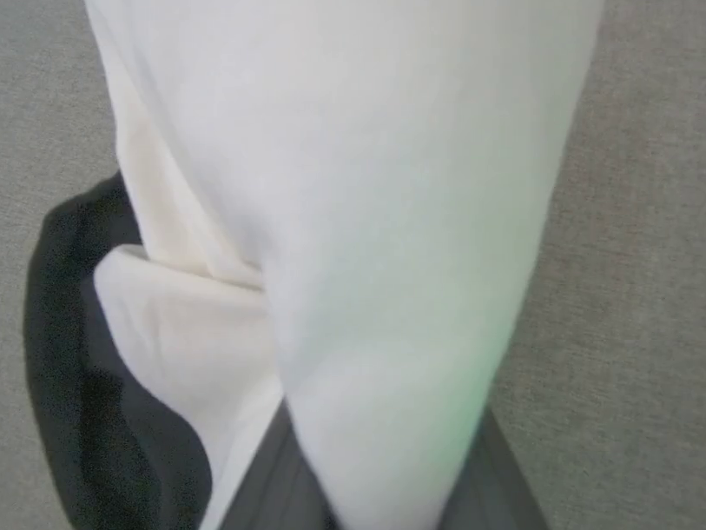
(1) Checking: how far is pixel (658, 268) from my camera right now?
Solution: 14.8 cm
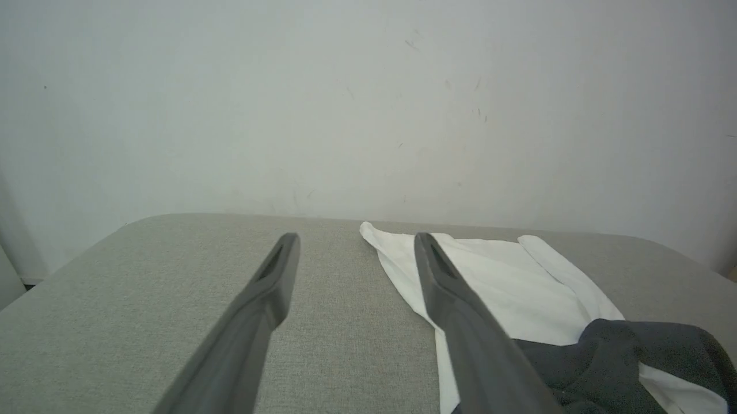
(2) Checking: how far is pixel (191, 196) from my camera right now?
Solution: 67.0 cm
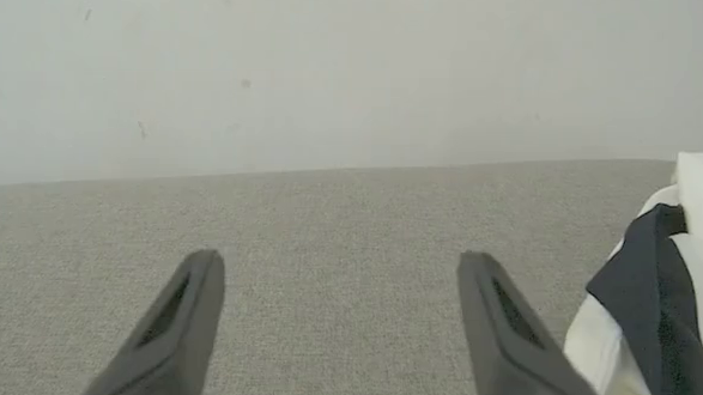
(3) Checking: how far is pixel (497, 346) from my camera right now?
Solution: 8.7 cm
